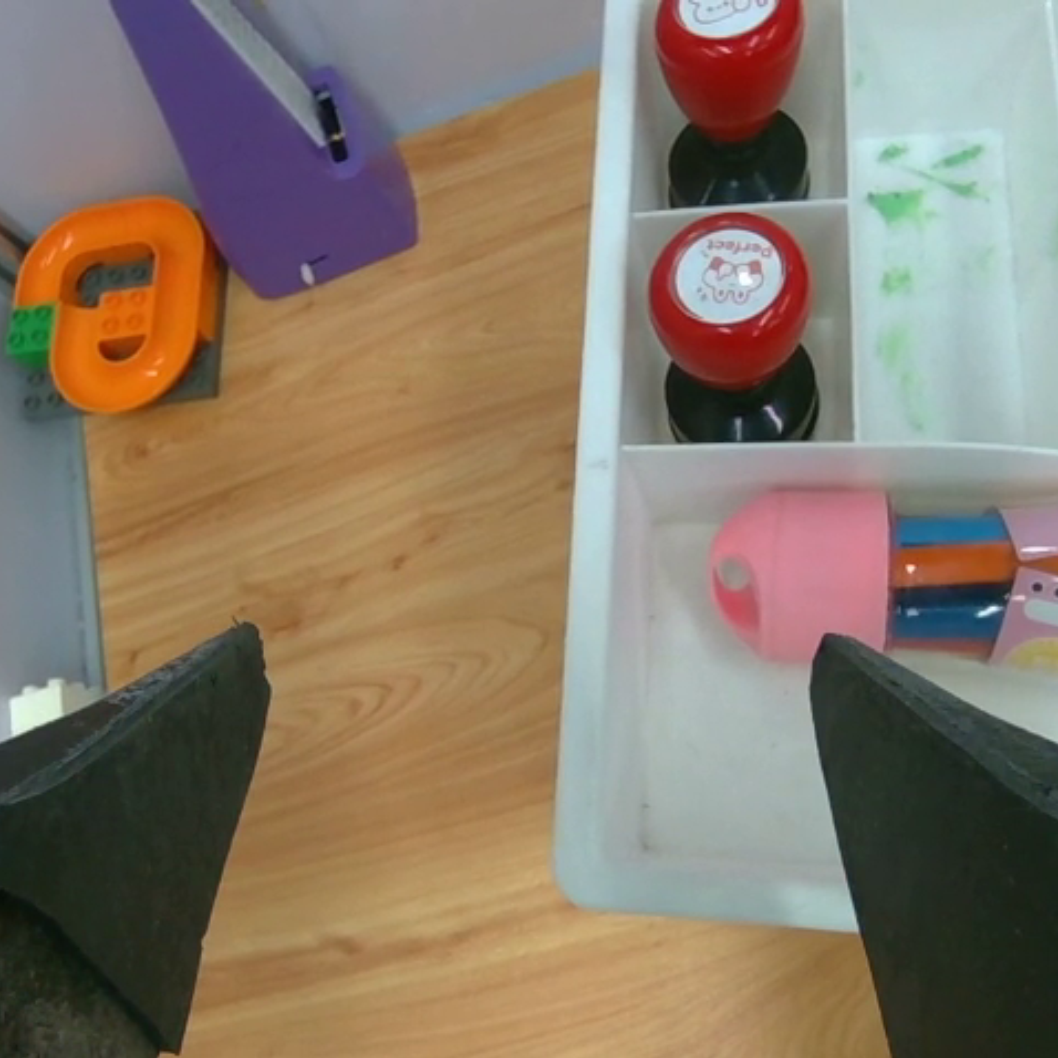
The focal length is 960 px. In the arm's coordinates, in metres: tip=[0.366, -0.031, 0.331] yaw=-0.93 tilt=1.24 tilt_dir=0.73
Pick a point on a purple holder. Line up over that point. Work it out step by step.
Purple holder: pixel (310, 215)
Where the gripper would land: (608, 718)
Gap right in the picture ≈ -0.194 m
Gap up in the picture ≈ 0.310 m
Picture right, in the arm's axes = (cos(yaw), sin(yaw)) = (cos(-0.93), sin(-0.93)) = (0.598, -0.802)
Picture up, in the arm's axes = (-sin(yaw), cos(yaw)) = (0.802, 0.598)
Move = gap right × picture right + gap up × picture up = -0.194 × (0.598, -0.802) + 0.310 × (0.802, 0.598) = (0.133, 0.341) m
Goal = tip + move = (0.366, -0.031) + (0.133, 0.341) = (0.499, 0.310) m
Length of the move = √(0.133² + 0.341²) = 0.366 m
Lined up before moving (within 0.02 m)? 0.366 ≥ 0.02, so no
